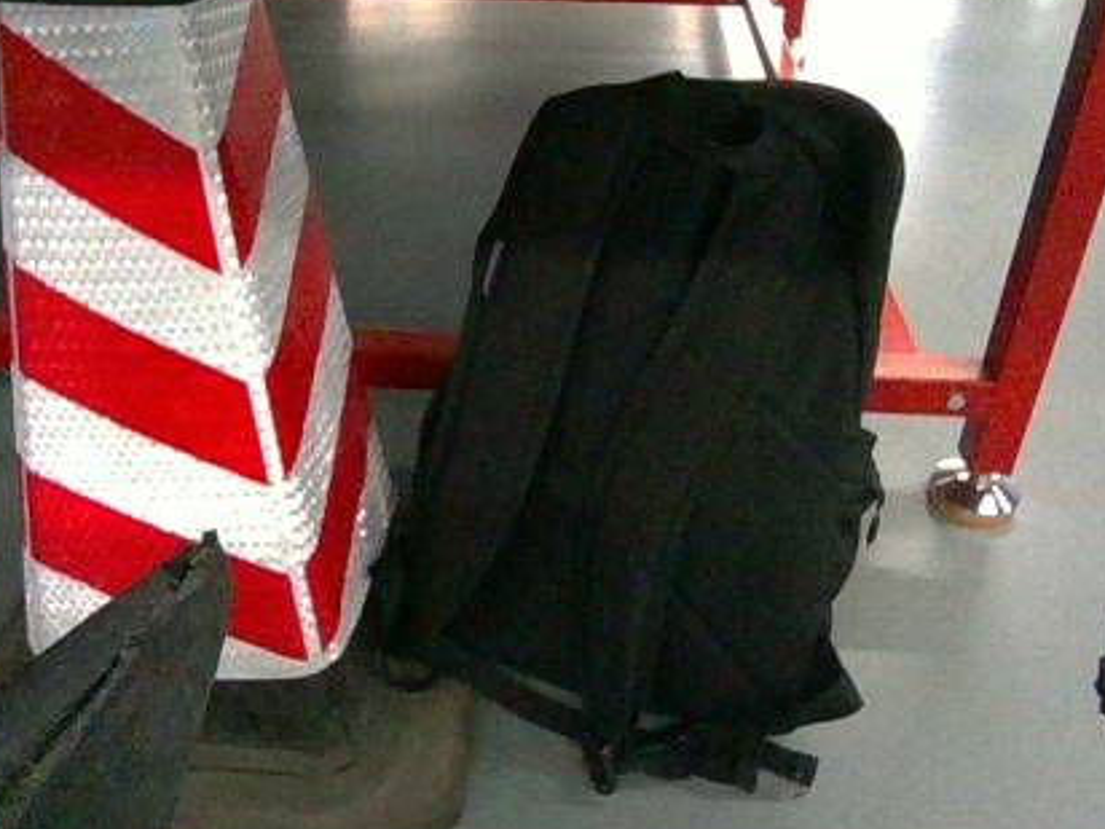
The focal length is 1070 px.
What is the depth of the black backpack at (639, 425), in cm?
70.5
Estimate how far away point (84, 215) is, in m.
0.556
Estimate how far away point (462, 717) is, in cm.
75.2
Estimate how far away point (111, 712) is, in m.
0.079
